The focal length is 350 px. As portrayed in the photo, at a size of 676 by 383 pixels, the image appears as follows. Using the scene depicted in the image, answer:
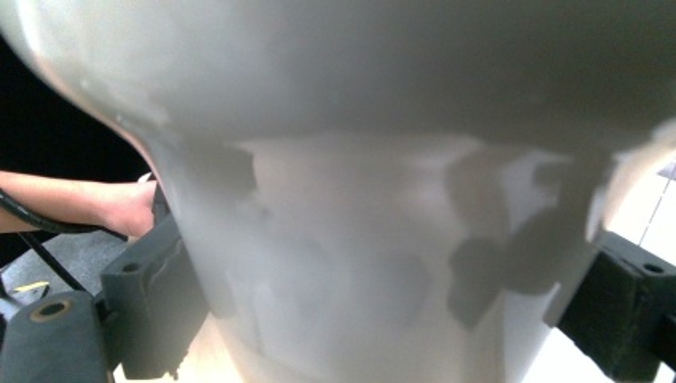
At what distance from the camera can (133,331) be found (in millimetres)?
67

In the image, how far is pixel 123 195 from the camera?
339mm

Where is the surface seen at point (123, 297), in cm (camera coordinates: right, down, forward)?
(-4.0, 2.0, 6.4)

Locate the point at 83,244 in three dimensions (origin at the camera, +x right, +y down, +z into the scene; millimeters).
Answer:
(-1176, 250, 1594)

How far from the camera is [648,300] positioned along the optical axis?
62 millimetres

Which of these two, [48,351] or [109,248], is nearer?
[48,351]

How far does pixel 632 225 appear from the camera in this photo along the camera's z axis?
32.5cm

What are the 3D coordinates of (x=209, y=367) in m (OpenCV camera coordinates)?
(-0.094, 0.130, 0.253)

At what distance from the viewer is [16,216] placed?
330mm

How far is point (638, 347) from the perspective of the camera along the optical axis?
0.212 ft

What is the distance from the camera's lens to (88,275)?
4.631 feet

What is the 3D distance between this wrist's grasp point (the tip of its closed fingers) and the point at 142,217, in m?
0.295

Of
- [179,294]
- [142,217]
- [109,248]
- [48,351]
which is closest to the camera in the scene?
[48,351]

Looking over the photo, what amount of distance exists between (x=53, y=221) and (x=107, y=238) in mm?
1514

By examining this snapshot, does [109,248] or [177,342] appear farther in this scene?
[109,248]

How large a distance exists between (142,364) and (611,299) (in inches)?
3.69

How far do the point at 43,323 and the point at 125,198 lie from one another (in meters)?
0.322

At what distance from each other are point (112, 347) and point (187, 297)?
0.052ft

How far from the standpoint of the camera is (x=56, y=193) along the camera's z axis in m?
0.339

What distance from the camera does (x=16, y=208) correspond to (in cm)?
32.9

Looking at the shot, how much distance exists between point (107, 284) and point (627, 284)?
0.315ft

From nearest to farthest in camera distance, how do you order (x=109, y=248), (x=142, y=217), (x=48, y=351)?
(x=48, y=351)
(x=142, y=217)
(x=109, y=248)

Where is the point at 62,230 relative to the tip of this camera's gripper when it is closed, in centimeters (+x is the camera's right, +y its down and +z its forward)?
(-28.9, 3.4, 23.8)

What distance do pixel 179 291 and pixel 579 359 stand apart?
0.248m

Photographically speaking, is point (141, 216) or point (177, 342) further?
point (141, 216)

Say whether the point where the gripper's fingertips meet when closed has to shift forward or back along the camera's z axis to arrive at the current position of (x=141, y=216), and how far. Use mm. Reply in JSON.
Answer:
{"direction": "forward", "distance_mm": 220}

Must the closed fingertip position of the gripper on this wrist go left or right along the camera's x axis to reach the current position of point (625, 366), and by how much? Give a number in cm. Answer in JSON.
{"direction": "right", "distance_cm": 4.6}
